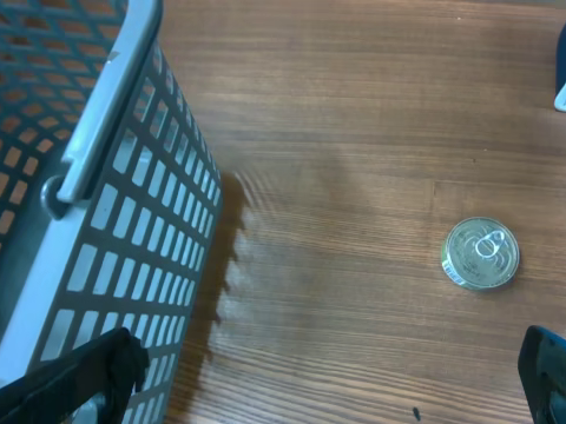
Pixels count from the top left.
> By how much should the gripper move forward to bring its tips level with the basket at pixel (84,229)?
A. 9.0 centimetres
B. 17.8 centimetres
A
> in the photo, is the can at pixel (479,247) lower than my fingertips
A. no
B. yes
A
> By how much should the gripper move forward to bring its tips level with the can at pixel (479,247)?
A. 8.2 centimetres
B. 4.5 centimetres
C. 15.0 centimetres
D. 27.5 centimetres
D
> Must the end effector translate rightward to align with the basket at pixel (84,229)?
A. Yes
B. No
B
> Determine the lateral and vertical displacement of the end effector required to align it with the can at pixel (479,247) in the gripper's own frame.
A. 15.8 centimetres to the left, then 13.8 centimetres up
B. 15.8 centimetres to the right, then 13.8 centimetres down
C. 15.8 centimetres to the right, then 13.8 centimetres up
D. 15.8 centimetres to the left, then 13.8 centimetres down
B
